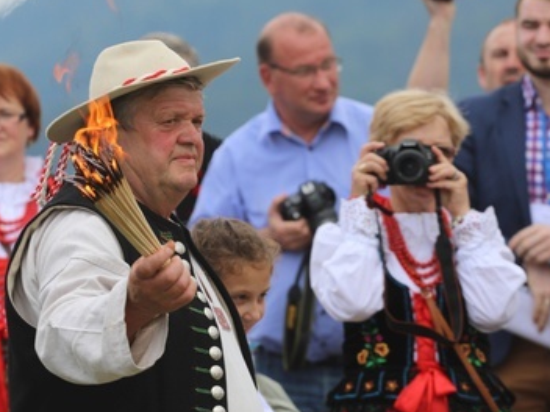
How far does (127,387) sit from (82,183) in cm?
48

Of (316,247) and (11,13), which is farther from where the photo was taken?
(316,247)

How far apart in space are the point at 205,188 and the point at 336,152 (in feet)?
1.85

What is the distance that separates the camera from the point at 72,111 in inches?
309

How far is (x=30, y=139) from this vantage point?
575 inches

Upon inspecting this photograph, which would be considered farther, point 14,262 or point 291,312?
point 291,312

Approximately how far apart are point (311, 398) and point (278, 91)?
158cm

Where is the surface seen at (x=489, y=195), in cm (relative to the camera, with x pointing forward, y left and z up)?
(1348, -83, 4)

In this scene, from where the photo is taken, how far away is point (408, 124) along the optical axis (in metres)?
11.7

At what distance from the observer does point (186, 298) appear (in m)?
6.84

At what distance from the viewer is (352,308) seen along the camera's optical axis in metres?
11.1

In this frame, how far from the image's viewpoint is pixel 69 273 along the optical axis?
7.20 meters

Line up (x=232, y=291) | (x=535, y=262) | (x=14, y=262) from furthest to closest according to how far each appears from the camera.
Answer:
(x=535, y=262) → (x=232, y=291) → (x=14, y=262)

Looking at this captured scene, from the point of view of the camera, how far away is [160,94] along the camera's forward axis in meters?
7.94

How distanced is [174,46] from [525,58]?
55.7 inches

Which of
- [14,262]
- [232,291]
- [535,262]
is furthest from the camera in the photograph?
[535,262]

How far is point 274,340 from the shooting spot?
13.5m

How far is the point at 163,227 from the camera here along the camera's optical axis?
804 cm

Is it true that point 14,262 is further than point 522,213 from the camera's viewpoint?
No

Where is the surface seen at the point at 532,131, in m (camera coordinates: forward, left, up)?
(13.65, -1.01, 0.29)

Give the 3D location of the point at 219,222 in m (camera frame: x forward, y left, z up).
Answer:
(10.33, 0.17, -0.05)

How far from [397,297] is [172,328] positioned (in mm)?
3618

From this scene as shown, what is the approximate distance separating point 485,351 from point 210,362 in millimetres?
3745
